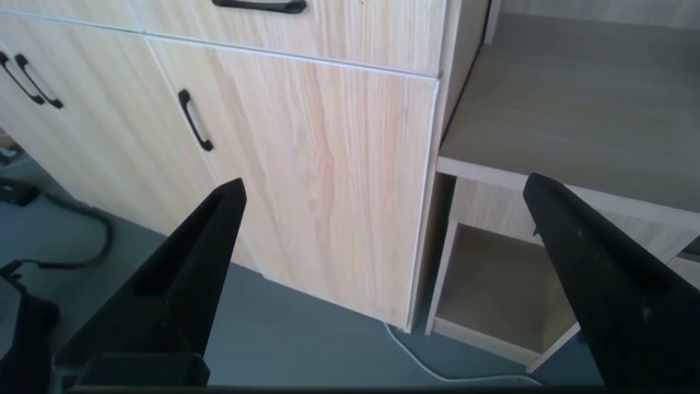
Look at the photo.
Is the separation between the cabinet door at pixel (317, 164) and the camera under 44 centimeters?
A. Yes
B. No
B.
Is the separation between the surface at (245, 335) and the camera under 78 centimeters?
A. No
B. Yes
A.
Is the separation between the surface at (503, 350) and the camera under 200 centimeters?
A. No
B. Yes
B.
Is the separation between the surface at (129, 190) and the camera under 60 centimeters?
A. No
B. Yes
A.
